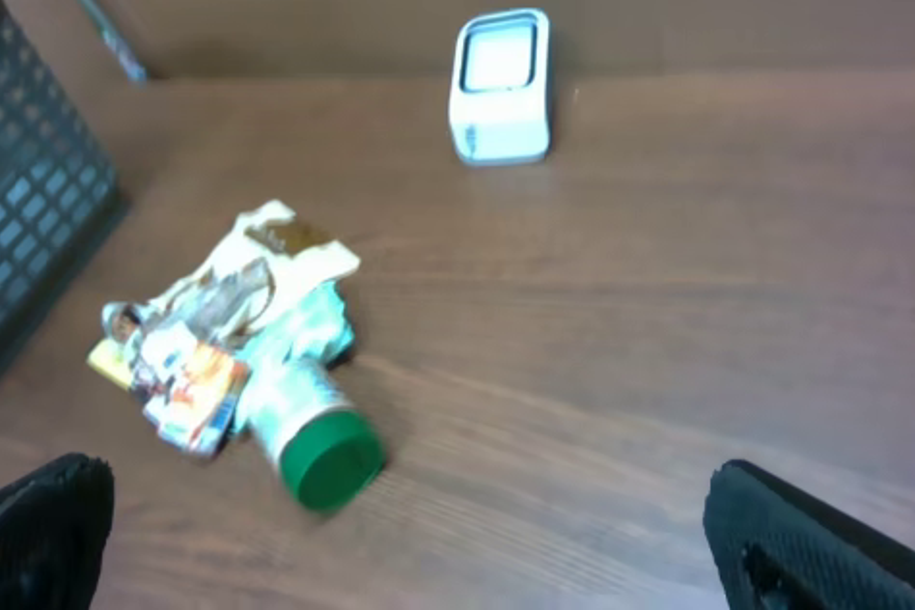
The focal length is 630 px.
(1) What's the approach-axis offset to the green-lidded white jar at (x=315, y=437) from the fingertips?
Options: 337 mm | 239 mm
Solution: 239 mm
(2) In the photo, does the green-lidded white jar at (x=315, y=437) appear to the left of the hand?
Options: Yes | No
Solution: Yes
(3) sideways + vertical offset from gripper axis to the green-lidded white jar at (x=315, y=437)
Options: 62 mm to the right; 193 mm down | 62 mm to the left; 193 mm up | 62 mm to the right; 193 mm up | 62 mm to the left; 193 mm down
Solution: 62 mm to the left; 193 mm down
